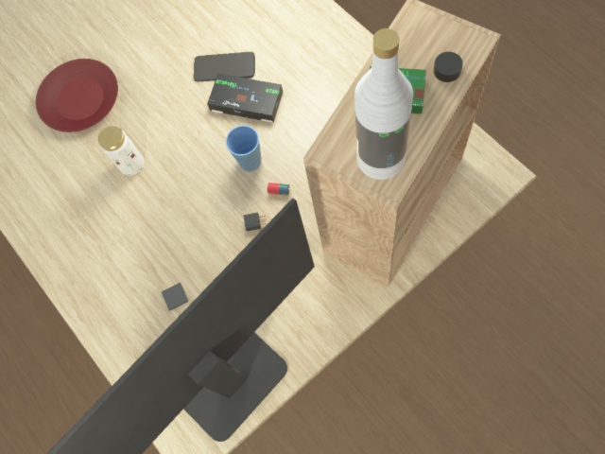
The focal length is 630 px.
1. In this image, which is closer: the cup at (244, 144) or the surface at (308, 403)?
The cup at (244, 144)
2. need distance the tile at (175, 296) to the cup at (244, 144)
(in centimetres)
~40 cm
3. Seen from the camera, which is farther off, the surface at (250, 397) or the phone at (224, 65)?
The phone at (224, 65)
